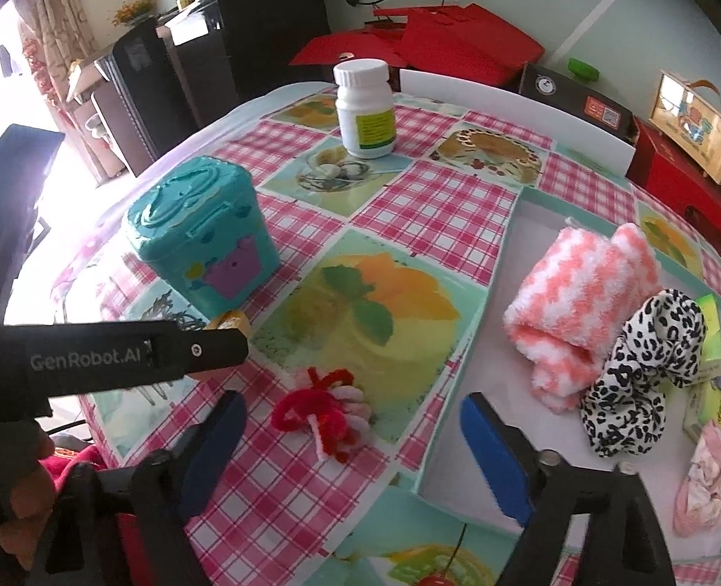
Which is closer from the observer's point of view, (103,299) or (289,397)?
(289,397)

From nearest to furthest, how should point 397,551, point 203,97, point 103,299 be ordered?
point 397,551 → point 103,299 → point 203,97

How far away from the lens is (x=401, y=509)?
4.75 inches

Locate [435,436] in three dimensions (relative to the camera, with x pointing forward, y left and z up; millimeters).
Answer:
(117, -32, -60)

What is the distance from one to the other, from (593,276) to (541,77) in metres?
0.378

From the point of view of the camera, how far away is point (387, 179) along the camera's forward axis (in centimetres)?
27.3

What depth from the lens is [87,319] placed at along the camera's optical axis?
0.211m

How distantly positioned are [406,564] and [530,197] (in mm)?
258

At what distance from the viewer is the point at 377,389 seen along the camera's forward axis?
16.1 centimetres

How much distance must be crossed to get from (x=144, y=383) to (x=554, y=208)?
0.893 feet

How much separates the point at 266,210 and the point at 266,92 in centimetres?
60.8

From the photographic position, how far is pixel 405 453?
139 millimetres

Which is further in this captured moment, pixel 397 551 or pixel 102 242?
pixel 102 242

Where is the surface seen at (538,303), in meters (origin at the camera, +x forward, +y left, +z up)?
(0.134, -0.088, -0.004)

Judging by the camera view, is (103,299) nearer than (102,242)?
Yes

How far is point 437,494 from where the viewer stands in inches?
4.79

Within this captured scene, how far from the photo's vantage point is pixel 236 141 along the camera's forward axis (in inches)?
13.86

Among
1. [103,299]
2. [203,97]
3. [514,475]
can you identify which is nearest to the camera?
[514,475]

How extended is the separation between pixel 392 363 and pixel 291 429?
6.7 centimetres

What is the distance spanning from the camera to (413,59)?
0.409m

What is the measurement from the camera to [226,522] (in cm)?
11.5

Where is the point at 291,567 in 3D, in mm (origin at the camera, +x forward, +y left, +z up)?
(101, 32, -133)

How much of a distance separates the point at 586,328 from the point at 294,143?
0.349 meters
